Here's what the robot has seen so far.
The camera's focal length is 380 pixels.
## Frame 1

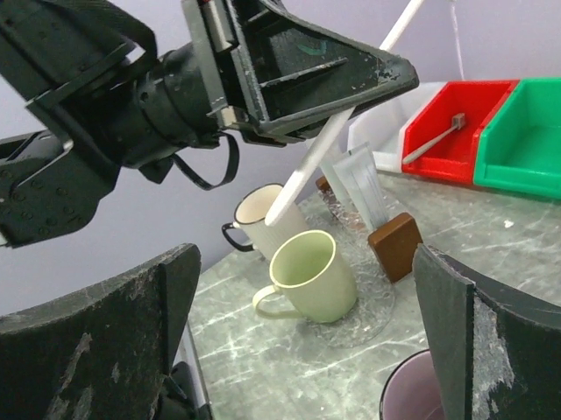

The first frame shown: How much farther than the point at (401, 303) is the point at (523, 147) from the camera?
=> Approximately 77 mm.
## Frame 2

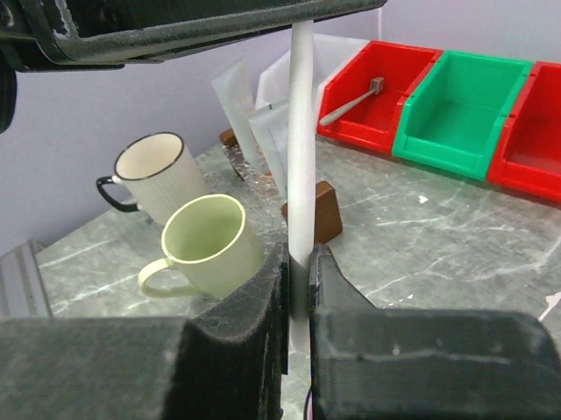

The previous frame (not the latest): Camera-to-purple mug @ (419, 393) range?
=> Approximately 290 mm.
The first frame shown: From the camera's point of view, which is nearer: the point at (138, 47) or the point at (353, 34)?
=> The point at (138, 47).
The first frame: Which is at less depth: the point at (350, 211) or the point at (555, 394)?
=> The point at (555, 394).
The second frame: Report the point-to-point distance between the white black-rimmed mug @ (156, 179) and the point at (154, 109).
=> Approximately 170 mm.
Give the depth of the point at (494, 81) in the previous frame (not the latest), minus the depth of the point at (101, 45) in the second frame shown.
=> 457 mm.
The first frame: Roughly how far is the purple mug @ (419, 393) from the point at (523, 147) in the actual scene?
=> Approximately 417 mm.
